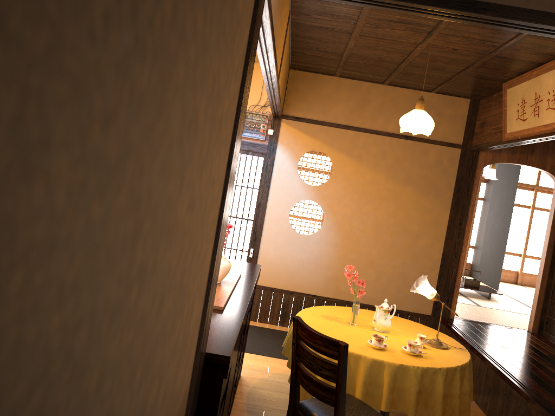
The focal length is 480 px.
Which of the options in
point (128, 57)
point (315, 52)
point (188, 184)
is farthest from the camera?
point (315, 52)

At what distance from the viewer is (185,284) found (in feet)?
4.27

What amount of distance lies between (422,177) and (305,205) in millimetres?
10857

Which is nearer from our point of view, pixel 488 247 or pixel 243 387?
pixel 243 387

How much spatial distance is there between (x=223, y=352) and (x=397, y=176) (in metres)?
4.14

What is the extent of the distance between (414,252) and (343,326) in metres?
2.34

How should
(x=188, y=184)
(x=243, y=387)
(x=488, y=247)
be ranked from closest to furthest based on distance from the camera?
1. (x=188, y=184)
2. (x=243, y=387)
3. (x=488, y=247)

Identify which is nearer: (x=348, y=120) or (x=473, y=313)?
(x=348, y=120)

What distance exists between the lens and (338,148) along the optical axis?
568 centimetres

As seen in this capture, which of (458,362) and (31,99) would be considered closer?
(31,99)

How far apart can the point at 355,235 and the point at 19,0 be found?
18.0 ft

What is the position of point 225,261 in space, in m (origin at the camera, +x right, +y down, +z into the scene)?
(-0.33, 0.44, 3.09)

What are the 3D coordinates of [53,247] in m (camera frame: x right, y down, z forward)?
(-0.23, 0.06, 0.50)

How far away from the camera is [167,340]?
1.20m

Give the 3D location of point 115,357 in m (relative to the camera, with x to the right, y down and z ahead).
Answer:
(-0.26, 0.27, 0.79)

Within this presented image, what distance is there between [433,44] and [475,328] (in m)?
3.24

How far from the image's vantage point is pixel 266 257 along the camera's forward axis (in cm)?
573

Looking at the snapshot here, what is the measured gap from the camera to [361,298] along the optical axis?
225 inches

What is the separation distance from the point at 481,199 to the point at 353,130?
5.37 m

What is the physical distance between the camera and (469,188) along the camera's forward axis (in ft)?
18.5

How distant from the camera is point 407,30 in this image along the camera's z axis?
3770 millimetres

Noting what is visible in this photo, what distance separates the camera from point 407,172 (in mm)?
5670

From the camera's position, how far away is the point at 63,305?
551 mm
